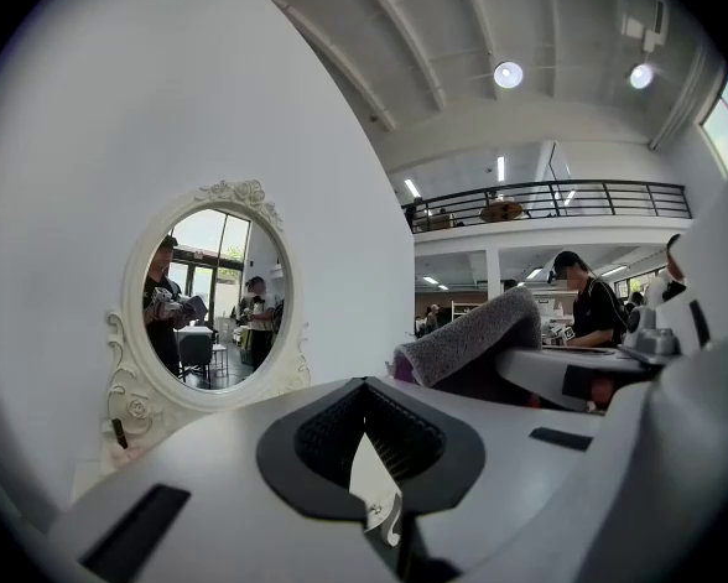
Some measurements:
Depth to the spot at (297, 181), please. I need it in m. 0.649
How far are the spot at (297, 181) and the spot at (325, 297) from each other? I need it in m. 0.486
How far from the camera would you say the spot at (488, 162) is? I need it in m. 3.532
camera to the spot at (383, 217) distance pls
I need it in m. 1.326
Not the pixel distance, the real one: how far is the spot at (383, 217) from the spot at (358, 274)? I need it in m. 0.588
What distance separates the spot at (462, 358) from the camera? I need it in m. 0.103
